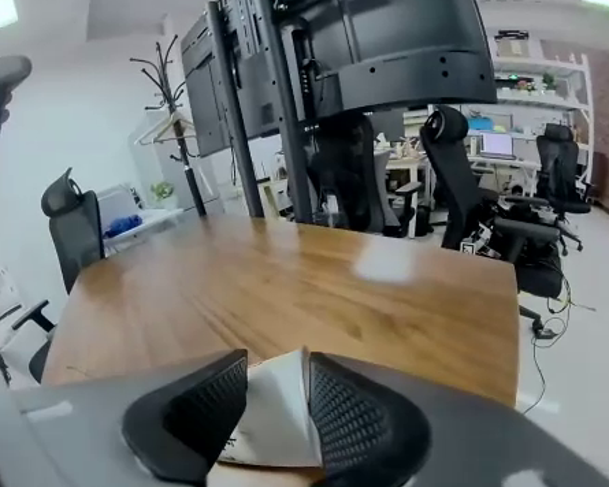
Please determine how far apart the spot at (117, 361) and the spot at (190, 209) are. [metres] 1.561 m
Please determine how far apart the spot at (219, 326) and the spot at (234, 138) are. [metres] 0.549 m
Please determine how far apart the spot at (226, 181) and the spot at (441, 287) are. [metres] 2.310 m
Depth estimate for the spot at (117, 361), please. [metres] 0.165 m
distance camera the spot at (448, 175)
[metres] 0.757 m
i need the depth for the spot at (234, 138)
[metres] 0.563 m
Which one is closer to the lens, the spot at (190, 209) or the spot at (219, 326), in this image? The spot at (219, 326)
